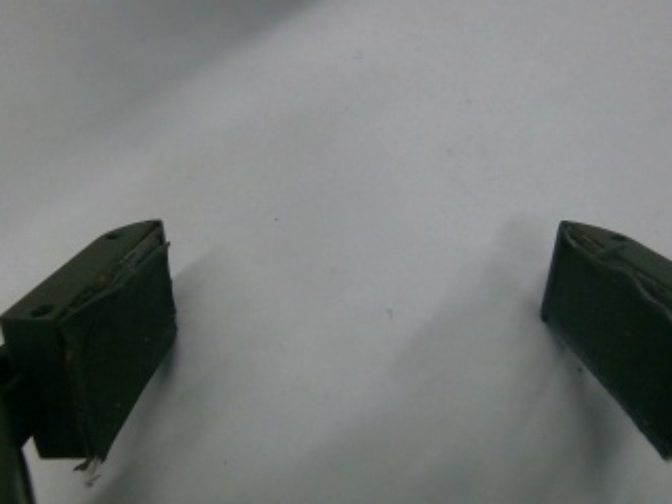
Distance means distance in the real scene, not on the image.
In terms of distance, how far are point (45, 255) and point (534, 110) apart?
13.3cm

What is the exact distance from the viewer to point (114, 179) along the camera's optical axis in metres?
0.116

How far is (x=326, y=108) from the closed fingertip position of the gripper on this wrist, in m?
0.046

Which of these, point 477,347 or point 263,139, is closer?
point 477,347

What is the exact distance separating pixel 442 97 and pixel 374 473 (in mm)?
99

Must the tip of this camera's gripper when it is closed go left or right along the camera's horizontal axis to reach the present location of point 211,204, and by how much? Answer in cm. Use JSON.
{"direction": "left", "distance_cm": 4.0}

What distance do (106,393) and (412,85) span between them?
0.361 ft

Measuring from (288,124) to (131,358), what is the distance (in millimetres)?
76

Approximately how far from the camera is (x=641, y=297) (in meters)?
0.067

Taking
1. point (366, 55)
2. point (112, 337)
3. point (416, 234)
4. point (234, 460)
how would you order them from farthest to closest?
1. point (366, 55)
2. point (416, 234)
3. point (234, 460)
4. point (112, 337)

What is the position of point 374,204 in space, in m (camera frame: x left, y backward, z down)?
(-0.010, -0.115, -0.012)

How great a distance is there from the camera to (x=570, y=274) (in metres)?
0.083

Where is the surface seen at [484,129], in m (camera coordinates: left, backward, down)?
(-0.041, -0.126, -0.034)

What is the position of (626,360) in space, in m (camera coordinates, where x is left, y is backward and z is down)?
(-0.045, -0.071, 0.017)

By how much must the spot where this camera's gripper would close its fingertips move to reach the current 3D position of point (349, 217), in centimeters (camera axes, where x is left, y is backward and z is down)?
(0.5, -0.1, -1.1)

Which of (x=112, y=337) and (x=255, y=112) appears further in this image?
(x=255, y=112)

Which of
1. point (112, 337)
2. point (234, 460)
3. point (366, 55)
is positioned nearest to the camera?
point (112, 337)

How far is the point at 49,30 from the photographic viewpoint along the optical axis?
0.453 feet

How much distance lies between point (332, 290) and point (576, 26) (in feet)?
0.384

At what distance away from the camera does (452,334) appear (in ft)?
0.332

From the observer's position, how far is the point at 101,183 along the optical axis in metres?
0.116

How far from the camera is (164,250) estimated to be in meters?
0.084

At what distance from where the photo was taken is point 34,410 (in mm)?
61

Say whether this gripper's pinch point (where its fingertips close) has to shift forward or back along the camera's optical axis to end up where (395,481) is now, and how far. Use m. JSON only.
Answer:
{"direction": "back", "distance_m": 0.023}

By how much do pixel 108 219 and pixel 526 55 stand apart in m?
0.127

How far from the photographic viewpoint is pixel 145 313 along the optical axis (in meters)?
0.078

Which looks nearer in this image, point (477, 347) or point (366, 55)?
point (477, 347)
